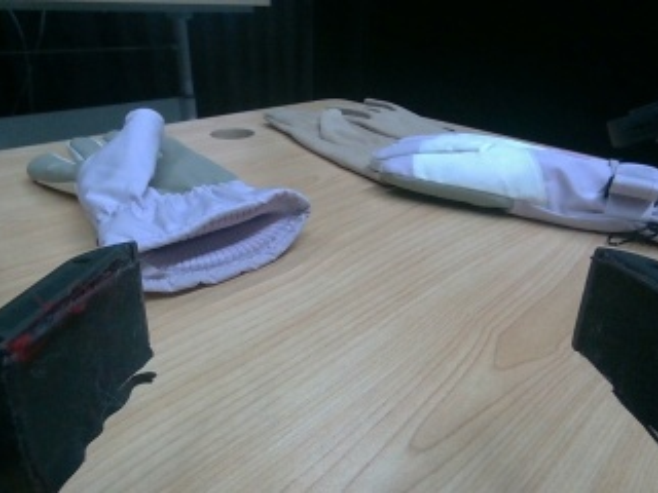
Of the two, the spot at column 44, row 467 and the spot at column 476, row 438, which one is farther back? The spot at column 476, row 438.
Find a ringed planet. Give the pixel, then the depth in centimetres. I'd need a view that shows the ringed planet, and this one doesn't.
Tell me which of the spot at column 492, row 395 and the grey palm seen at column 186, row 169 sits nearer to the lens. The spot at column 492, row 395.
